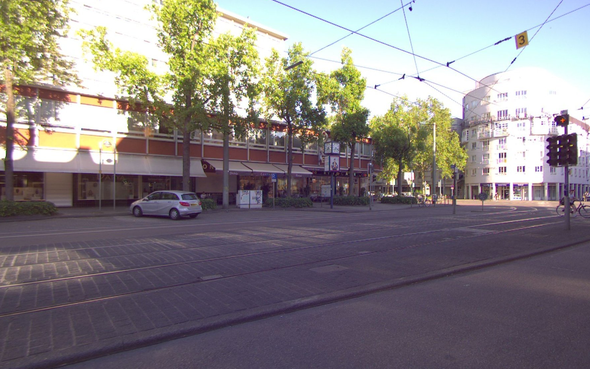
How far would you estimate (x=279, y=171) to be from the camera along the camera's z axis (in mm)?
30772

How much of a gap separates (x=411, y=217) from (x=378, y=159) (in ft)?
74.9

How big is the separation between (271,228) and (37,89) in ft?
66.7

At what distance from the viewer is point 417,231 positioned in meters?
10.8

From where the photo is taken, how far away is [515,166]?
65529 mm

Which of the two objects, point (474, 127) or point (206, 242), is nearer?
point (206, 242)

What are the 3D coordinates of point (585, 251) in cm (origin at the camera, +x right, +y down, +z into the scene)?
(698, 154, 789)

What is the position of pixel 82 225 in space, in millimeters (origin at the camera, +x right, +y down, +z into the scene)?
(-9231, 1710, 14111)

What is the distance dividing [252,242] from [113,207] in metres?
15.8

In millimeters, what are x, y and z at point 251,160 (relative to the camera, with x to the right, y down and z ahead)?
(-4199, -2218, 31358)

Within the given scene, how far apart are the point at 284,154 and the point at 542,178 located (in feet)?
192

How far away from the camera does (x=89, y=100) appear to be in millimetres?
23126

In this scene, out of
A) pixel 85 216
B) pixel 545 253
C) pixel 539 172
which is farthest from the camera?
pixel 539 172

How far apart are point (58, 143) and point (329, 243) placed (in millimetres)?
22200

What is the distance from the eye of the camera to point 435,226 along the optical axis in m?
12.3

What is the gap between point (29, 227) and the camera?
13.3 meters

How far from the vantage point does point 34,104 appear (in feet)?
69.7

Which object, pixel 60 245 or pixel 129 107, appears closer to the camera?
pixel 60 245

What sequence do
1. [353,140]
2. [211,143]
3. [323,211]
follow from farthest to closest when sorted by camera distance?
[353,140] > [211,143] > [323,211]

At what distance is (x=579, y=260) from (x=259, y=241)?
285 inches

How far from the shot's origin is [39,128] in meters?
21.4

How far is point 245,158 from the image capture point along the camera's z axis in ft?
102

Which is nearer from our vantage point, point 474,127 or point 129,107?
point 129,107
